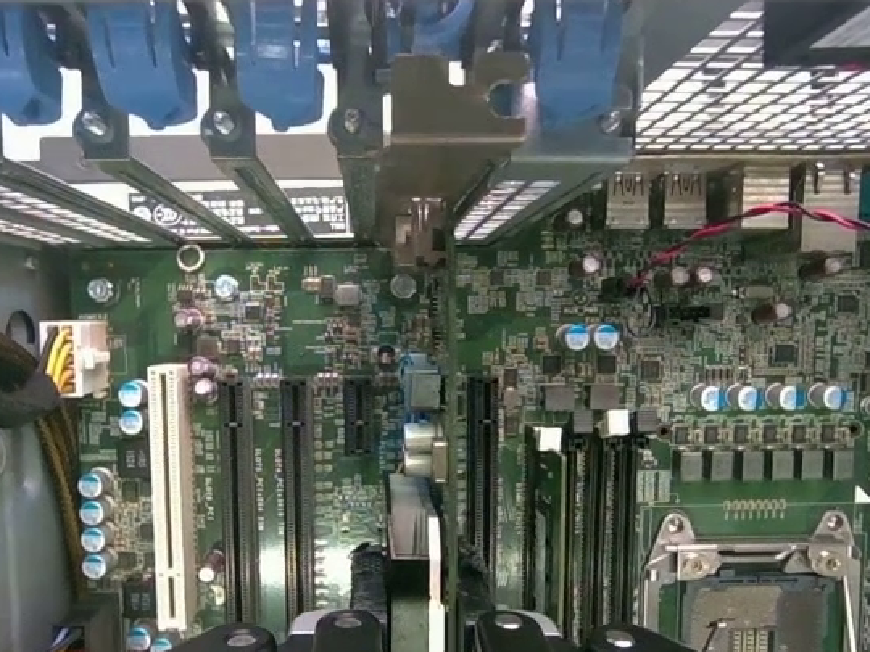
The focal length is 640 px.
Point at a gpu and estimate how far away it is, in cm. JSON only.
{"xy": [414, 544], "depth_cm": 13.5}
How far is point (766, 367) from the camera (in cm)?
21.3
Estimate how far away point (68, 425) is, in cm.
20.5
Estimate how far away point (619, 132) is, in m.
0.101
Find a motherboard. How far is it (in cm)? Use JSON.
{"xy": [348, 319], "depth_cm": 21.1}
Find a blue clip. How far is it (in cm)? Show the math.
Position in the image: (139, 53)
Edges: (97, 73), (189, 53)
Size in pixels = √((189 − 97)² + (73 − 53)²) = 94 px
Actual size ≈ 1.3 cm
Depth = focal length × actual size / size in pixels = 640 × 1.3 / 94 = 8.9 cm
